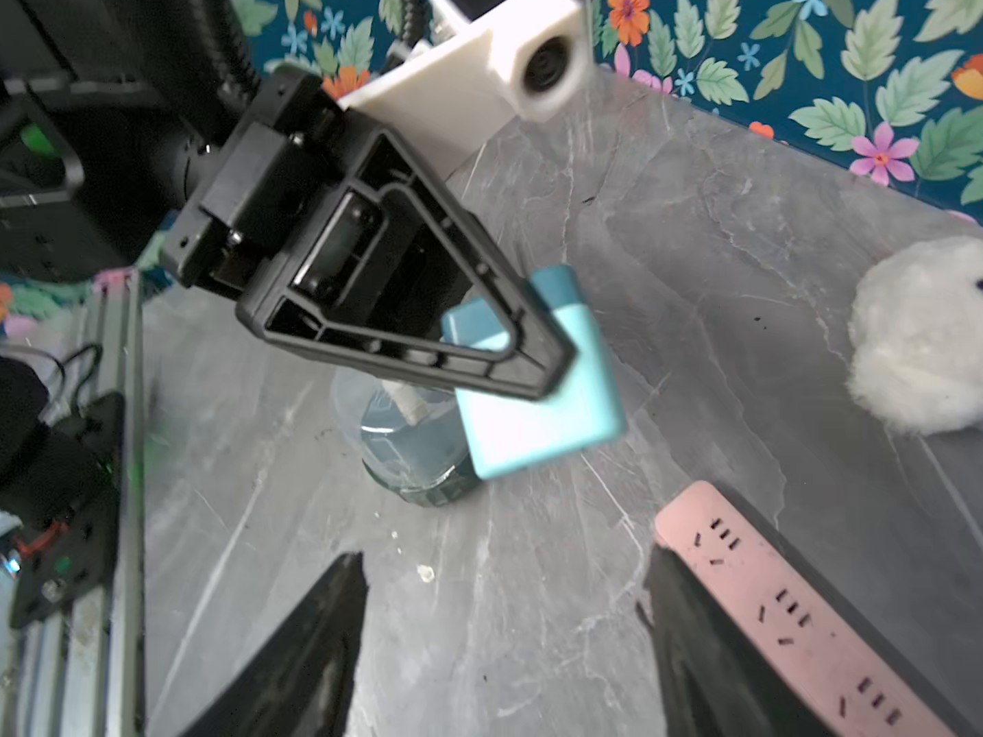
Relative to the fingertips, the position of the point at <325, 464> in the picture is higher.
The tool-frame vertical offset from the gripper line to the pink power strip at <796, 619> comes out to 14.7 centimeters down.
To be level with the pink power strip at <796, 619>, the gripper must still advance 8.4 centimeters.
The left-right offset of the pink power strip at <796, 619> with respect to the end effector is 15.3 centimeters to the right.
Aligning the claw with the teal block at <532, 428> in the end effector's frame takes 0.9 centimeters to the right and 1.5 centimeters up.
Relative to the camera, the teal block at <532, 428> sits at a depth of 11.1 centimeters.
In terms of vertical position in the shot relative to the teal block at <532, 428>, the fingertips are further down.
